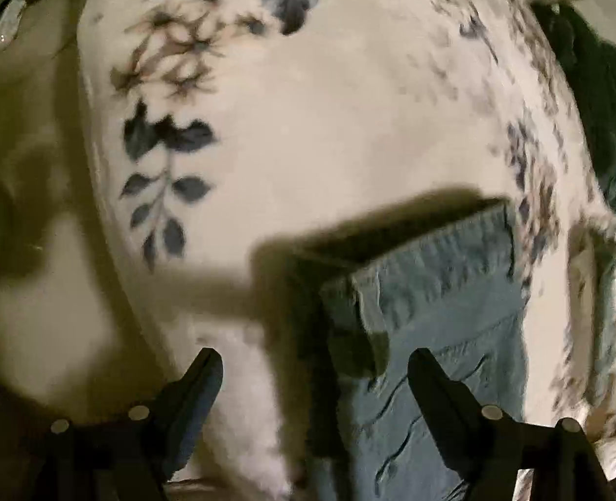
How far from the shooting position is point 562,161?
32.9 cm

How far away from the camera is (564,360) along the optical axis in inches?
11.70

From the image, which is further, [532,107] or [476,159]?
[532,107]

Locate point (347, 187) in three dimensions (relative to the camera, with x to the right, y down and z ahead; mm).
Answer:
(18, -30, 138)

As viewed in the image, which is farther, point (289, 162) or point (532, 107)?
point (532, 107)

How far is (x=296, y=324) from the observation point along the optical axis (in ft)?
0.415

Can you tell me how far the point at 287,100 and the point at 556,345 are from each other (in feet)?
1.351

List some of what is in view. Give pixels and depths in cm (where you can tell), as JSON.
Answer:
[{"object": "dark green garment", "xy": [606, 99]}, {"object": "pants", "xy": [430, 330]}, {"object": "floral cloth", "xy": [337, 134], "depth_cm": 13.7}]

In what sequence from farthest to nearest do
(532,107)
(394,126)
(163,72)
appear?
1. (532,107)
2. (394,126)
3. (163,72)

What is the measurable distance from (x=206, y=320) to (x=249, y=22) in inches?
5.85

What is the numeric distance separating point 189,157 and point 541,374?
39.5 centimetres

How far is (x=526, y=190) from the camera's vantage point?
0.732ft

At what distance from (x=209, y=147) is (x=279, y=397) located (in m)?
0.113

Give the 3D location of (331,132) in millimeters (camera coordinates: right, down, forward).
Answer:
(11, -57, 136)

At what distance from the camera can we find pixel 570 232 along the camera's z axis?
311 mm

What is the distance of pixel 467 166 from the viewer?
17.6 centimetres

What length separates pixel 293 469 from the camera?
124 mm

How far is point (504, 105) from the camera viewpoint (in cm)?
21.6
